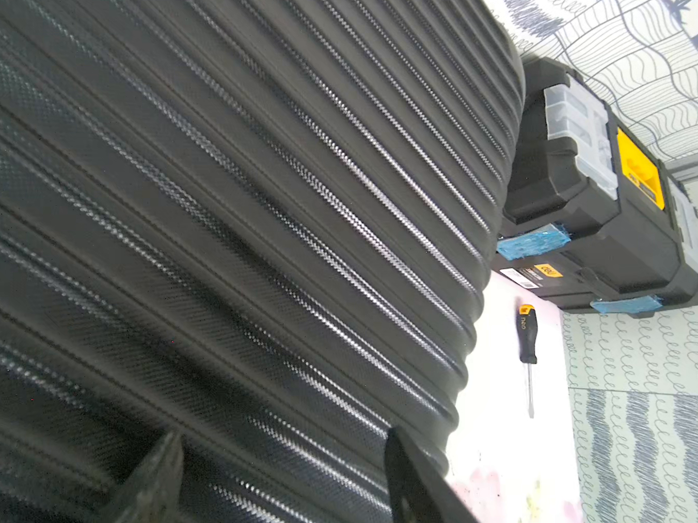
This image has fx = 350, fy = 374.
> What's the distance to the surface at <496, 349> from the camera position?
22.8 in.
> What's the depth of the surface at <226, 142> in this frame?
4.3 in.
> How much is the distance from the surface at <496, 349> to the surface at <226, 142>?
22.0 in.
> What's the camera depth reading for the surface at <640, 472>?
25.7 in.
